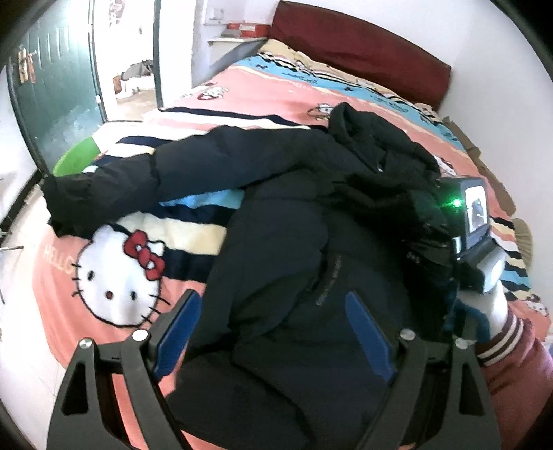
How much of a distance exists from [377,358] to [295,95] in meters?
0.838

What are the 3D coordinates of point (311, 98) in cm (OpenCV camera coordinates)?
(14.6, -52.4, 69.7)

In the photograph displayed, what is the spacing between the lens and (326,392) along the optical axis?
121 millimetres

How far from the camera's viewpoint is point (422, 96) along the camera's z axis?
1.116m

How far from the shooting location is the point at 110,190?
22.6 cm

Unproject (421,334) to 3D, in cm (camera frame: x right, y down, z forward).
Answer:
(17.3, 11.8, 18.4)

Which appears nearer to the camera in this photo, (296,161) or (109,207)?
(109,207)

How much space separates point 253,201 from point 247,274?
0.374 feet

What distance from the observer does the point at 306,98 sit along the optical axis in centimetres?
68.8

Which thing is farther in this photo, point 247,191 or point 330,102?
point 330,102

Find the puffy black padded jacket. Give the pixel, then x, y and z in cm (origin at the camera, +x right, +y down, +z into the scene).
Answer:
(294,262), at (2.1, 2.9, 21.2)

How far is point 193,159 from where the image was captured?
28.2 cm

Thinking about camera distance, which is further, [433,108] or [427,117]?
[433,108]

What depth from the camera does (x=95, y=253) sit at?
0.698 feet

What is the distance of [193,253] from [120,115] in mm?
2151

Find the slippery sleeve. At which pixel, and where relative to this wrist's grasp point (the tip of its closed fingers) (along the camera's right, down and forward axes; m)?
(138, 173), offset (-0.196, -0.122, 0.124)

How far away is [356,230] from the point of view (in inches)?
10.33

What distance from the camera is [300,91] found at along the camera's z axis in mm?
726

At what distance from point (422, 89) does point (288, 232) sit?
1.829 metres
